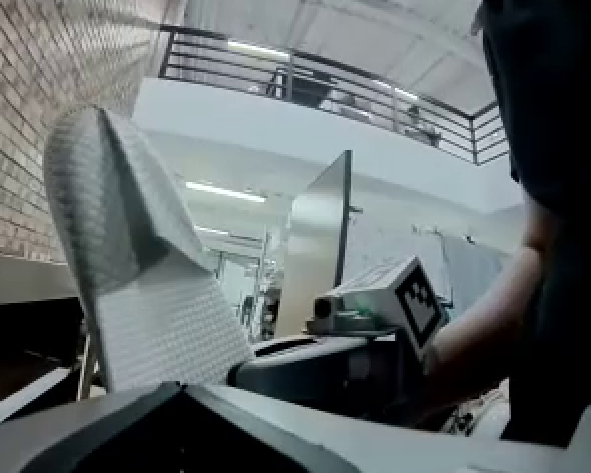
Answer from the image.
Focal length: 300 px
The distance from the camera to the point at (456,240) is 2.78 m.
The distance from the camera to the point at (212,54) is 3.14 m.
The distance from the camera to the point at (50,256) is 1.31 m.
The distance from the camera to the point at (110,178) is 0.15 m.
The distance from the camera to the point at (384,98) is 3.97 m.
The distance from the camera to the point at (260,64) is 3.37 m.
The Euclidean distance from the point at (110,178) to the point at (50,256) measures 1.70 m.
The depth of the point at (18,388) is 0.42 m.
